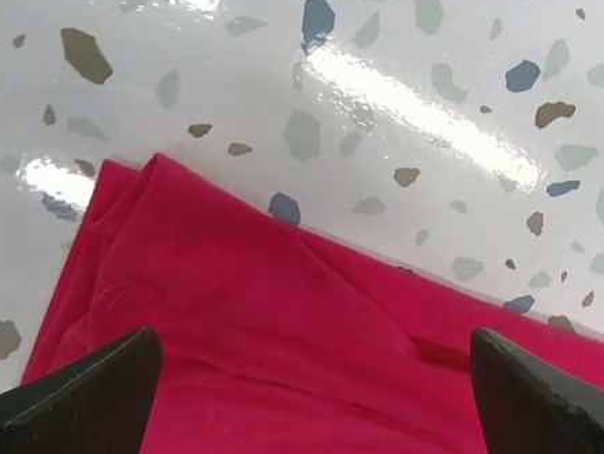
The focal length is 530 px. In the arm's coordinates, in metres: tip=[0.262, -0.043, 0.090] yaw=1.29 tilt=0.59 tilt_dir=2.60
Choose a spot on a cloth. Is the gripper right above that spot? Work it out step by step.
Cloth: pixel (313, 445)
Going straight down, the gripper lands at: (288, 261)
Gap right in the image ≈ 0.010 m
Gap up in the image ≈ -0.092 m
Image right, in the arm's axes = (cos(yaw), sin(yaw)) = (cos(1.29), sin(1.29)) = (0.277, 0.961)
Image up, in the arm's axes = (-sin(yaw), cos(yaw)) = (-0.961, 0.277)
Move = gap right * image right + gap up * image up = 0.010 * (0.277, 0.961) + (-0.092) * (-0.961, 0.277) = (0.091, -0.016) m
Goal = tip + move = (0.262, -0.043) + (0.091, -0.016) = (0.353, -0.059) m
Length of the move = sqrt(0.091^2 + (-0.016)^2) = 0.092 m
Lined up (within 0.02 m)? 0.092 >= 0.02, so no
